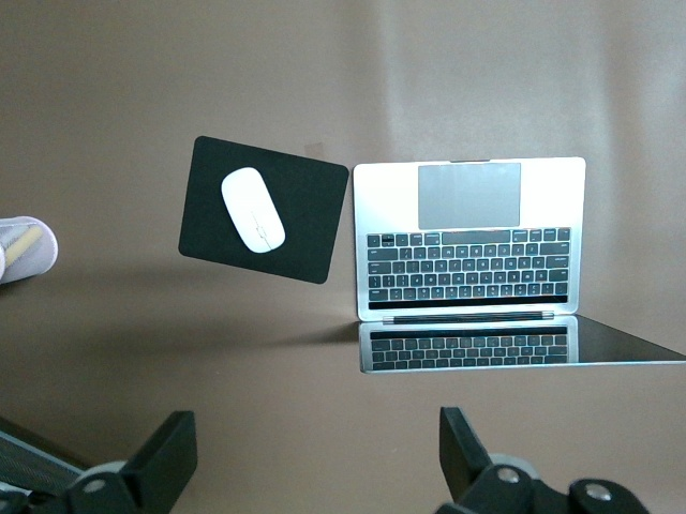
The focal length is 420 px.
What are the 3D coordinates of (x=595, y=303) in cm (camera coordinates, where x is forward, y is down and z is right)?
(56.7, 5.8, 34.2)

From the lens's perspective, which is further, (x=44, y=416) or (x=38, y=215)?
(x=44, y=416)

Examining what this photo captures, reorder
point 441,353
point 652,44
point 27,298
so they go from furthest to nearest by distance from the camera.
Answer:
point 27,298
point 652,44
point 441,353

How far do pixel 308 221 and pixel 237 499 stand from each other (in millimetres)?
427

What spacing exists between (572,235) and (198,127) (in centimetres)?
51.2

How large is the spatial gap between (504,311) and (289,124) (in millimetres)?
379

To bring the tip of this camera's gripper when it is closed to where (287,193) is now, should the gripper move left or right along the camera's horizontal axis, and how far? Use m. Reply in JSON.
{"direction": "left", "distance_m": 0.067}

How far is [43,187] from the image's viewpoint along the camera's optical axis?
0.55 meters

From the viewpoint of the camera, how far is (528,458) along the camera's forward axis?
60.1cm

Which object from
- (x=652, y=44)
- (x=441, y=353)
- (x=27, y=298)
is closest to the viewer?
(x=441, y=353)

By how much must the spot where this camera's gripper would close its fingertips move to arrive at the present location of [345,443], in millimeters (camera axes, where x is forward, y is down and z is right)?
(435, 202, 9)

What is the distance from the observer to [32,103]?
53.2 cm

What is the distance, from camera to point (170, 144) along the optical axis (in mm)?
539

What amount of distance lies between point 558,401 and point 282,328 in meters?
0.41

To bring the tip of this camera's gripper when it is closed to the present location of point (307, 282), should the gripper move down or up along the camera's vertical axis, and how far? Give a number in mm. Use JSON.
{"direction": "up", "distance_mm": 34}

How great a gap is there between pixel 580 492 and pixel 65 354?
0.67 metres

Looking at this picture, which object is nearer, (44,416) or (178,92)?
(178,92)

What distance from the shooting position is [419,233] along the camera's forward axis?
1.801 ft

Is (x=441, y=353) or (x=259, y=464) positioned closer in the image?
(x=441, y=353)

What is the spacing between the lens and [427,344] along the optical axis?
45.3 centimetres

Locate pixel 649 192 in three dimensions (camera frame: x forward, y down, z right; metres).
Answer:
(0.544, -0.092, 0.400)

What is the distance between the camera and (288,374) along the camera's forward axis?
22.98 inches

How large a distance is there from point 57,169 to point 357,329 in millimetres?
453

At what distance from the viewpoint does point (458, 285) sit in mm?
560

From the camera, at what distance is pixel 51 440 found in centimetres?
59.9

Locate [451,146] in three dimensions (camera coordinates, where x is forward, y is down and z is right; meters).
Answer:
(0.538, -0.150, 0.137)

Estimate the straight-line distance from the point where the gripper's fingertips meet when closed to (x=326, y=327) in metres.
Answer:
0.41
